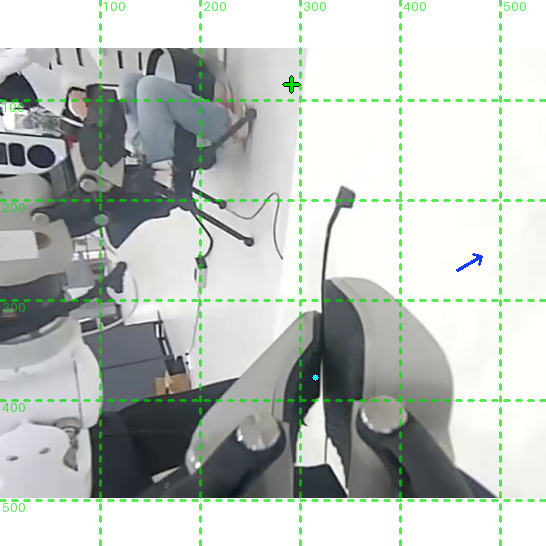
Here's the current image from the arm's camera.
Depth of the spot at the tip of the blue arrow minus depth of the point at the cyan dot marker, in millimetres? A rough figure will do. 137
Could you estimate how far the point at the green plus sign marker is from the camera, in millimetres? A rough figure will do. 1881
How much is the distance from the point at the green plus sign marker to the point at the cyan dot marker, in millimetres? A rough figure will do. 1938
